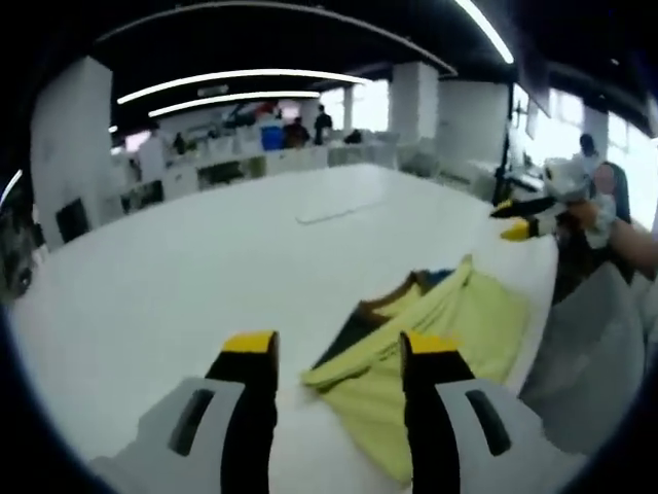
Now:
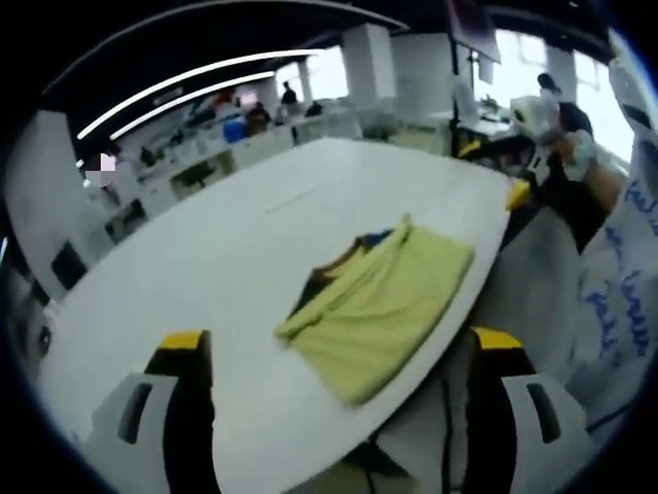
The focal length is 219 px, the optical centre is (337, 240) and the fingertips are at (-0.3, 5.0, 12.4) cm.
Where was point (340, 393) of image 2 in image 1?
[386, 469]
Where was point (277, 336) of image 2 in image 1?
[303, 384]
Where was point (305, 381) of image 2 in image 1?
[340, 448]
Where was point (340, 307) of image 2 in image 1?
[392, 357]
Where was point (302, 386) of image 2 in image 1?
[336, 454]
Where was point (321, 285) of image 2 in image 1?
[370, 325]
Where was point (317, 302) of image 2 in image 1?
[363, 346]
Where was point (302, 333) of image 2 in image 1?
[340, 387]
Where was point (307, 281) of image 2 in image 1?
[351, 317]
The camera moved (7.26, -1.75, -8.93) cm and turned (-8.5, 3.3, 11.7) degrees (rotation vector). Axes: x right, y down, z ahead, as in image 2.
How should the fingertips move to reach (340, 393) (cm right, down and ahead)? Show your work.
In image 1: (386, 469)
Lens distortion: too large to triangulate
Depth by eye ≈ 23.2 cm
Right of the camera ≈ 0.4 cm
Down from the camera ≈ 19.7 cm
From the fingertips = (right, down, depth) - fingertips = (0.4, 19.7, 23.2) - (-0.3, 5.0, 12.4) = (0.7, 14.7, 10.8) cm
Would the fingertips close on that exact spot? no
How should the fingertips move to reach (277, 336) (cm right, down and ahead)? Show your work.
In image 1: (303, 384)
Lens distortion: too large to triangulate
Depth by eye ≈ 29.9 cm
Right of the camera ≈ -9.1 cm
Down from the camera ≈ 14.3 cm
From the fingertips = (right, down, depth) - fingertips = (-9.1, 14.3, 29.9) - (-0.3, 5.0, 12.4) = (-8.8, 9.3, 17.5) cm
Would the fingertips close on that exact spot? no
